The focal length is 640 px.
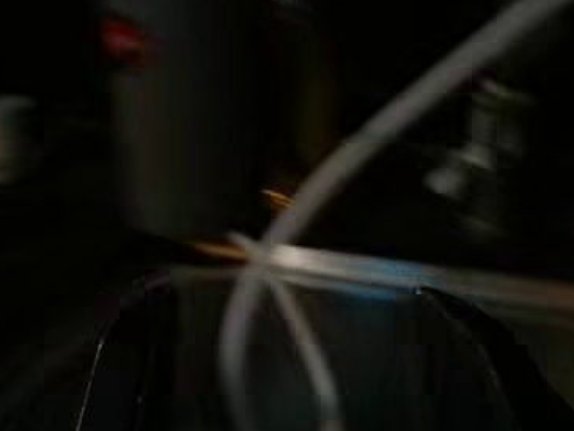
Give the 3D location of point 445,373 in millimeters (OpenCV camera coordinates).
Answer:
(24, 24, 99)

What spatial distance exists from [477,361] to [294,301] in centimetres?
43.0

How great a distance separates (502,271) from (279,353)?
188mm

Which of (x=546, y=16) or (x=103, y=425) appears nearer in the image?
(x=103, y=425)

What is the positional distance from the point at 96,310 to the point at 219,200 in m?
0.129

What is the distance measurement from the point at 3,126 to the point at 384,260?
0.416m

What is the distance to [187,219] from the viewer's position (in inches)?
20.11

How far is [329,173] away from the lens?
413 mm

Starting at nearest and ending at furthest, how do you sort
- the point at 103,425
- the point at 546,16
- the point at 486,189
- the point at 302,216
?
the point at 103,425 < the point at 546,16 < the point at 302,216 < the point at 486,189

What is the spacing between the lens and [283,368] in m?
0.534

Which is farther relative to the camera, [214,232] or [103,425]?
[214,232]

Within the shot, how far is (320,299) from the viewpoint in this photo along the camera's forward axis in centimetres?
50.8

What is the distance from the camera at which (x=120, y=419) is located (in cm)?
7.3

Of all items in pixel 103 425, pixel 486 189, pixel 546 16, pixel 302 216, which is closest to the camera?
pixel 103 425

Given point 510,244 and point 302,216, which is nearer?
point 302,216

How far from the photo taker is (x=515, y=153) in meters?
0.465

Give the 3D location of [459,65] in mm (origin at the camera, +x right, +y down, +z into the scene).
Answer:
(100, -88, 375)

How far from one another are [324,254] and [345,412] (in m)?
0.134

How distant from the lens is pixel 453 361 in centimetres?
9.6

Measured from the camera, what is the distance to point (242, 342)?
41.3cm

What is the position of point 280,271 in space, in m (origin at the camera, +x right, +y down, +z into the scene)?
(-0.006, 0.044, 0.517)

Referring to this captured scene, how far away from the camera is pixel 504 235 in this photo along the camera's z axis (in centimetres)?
50.6

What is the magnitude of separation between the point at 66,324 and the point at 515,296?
0.318m
